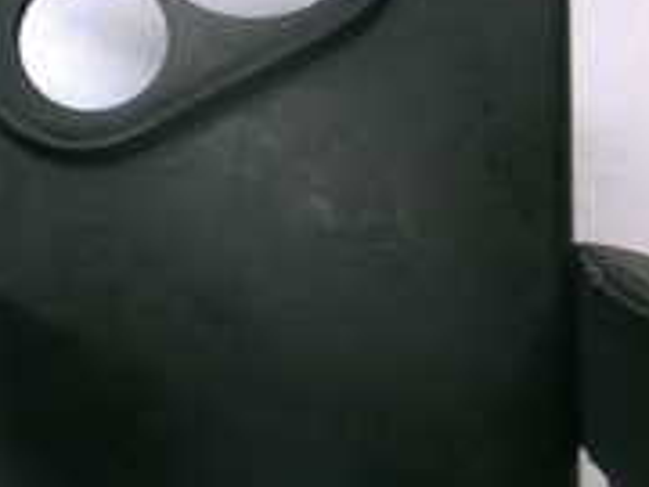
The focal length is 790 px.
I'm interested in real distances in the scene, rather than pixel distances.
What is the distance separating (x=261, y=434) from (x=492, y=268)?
29 mm

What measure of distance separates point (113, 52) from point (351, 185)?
9.1 centimetres

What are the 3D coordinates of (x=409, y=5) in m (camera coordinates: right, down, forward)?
(0.009, -0.025, 0.086)

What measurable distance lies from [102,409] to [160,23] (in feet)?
0.33

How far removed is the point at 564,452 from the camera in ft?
0.29

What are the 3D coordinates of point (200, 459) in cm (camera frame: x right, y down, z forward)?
(-1.3, 2.2, 7.8)

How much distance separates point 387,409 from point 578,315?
0.076ft

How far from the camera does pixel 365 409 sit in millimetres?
82

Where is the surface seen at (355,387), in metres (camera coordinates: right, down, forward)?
(0.003, 0.015, 0.081)

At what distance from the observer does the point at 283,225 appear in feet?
0.27

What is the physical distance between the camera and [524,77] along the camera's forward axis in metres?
0.09

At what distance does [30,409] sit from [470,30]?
6.1 cm

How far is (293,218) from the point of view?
0.266ft

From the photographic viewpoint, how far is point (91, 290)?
7.7 cm

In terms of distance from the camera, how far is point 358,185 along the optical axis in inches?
3.25

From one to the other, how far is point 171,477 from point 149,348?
0.01m

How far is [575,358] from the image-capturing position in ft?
0.29

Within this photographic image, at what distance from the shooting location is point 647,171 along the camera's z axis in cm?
15.7
